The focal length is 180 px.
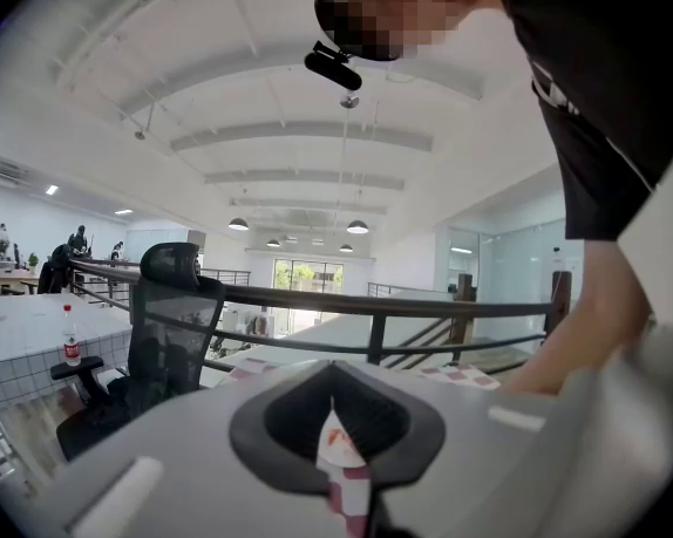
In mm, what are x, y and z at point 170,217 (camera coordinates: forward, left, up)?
(3200, 3974, 1276)

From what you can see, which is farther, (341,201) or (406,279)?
(341,201)

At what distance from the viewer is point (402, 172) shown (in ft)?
12.40

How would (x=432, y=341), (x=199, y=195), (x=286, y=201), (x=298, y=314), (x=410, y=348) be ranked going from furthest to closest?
(x=298, y=314), (x=286, y=201), (x=199, y=195), (x=432, y=341), (x=410, y=348)

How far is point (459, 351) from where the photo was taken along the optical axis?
752 mm

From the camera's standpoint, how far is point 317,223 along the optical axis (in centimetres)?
556.6

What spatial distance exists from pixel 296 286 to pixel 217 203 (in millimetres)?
3529

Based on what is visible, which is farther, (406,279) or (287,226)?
(287,226)

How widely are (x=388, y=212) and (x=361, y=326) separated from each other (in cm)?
437.7

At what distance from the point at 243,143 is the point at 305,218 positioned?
2.92 meters

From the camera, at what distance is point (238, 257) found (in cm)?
552.4

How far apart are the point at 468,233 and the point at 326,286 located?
413.5cm

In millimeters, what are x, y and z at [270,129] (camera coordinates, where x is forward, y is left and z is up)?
(2635, 1181, 2571)

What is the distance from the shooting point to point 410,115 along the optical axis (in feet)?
7.34

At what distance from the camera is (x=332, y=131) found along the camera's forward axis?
2701 mm

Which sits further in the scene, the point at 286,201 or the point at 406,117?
the point at 286,201

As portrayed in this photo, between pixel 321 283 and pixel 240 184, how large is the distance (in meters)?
3.73

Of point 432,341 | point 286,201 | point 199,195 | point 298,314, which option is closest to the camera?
point 432,341

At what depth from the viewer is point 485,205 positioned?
2017 millimetres

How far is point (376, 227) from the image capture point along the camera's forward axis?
592.7 cm

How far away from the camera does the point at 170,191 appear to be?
2908mm

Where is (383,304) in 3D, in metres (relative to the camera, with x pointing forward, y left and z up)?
(0.718, -0.198, -0.146)

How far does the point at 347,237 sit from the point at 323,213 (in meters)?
1.12
